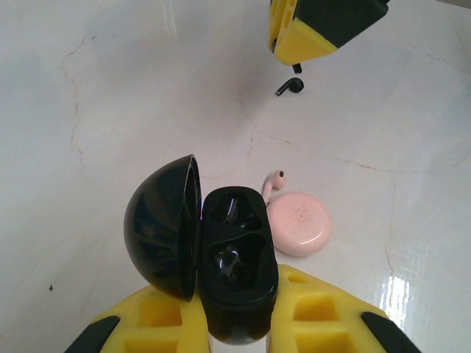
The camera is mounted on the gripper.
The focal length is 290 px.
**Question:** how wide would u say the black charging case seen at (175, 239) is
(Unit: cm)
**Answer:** approximately 4.6 cm

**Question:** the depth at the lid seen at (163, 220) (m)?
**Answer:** approximately 0.070 m

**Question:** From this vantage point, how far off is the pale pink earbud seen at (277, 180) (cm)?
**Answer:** approximately 23.8 cm

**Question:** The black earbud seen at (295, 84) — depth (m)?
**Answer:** approximately 0.317 m

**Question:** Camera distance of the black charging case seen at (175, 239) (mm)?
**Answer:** approximately 67 mm

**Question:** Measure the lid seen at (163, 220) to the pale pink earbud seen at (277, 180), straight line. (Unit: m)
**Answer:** approximately 0.176 m

